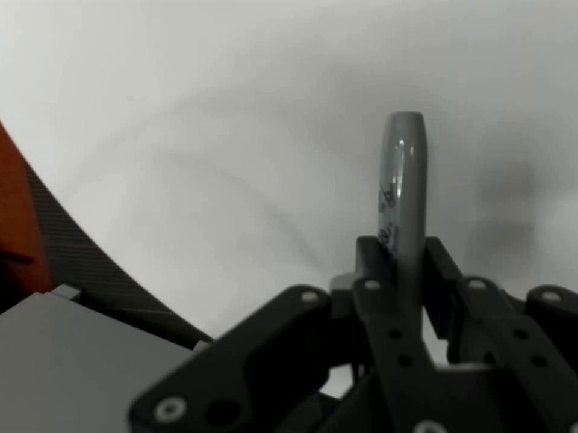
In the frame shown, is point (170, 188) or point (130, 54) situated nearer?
point (130, 54)

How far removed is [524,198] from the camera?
8.20 inches

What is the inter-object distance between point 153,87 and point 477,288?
0.599 feet

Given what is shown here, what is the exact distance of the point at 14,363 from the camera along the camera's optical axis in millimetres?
952

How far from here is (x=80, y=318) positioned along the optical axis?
110.9 cm

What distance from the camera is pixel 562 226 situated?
0.689 ft

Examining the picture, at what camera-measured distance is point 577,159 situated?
19.6 centimetres

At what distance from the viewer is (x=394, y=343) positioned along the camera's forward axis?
93 mm

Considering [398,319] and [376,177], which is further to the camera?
[376,177]

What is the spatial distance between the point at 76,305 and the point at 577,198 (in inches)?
46.22

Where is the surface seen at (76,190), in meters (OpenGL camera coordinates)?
(-0.120, 0.015, -0.261)

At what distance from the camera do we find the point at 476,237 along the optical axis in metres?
0.221

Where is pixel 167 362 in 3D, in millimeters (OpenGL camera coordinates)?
(-288, -349, -1078)

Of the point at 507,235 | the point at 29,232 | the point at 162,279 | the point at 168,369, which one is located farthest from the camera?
the point at 29,232

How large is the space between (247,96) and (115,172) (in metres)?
0.089

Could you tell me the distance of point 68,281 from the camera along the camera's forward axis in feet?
3.913

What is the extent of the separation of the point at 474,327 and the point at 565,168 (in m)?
0.132
